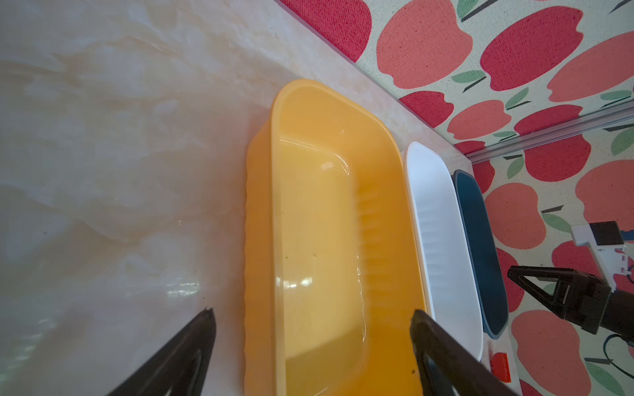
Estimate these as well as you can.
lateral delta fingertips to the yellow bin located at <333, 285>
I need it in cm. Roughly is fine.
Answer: It's 2cm to the right.
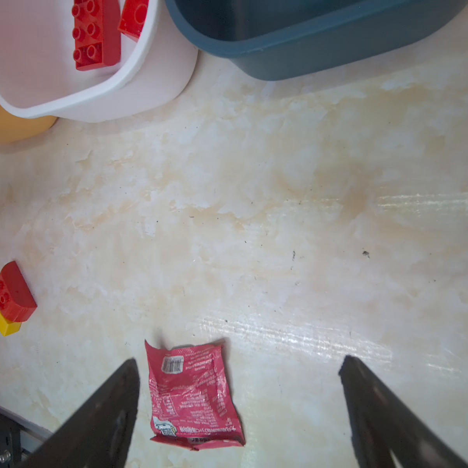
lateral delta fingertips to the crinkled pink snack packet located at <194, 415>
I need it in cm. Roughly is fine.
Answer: It's 3cm to the left.
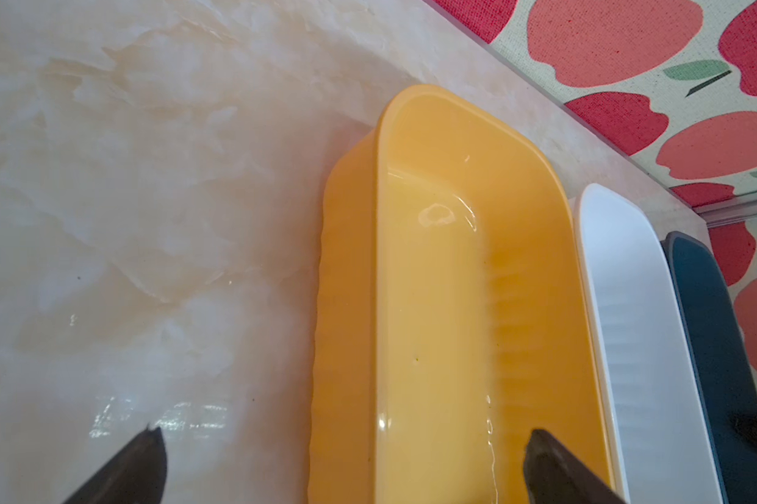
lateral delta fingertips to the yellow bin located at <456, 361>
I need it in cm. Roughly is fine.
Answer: It's 7cm to the right.
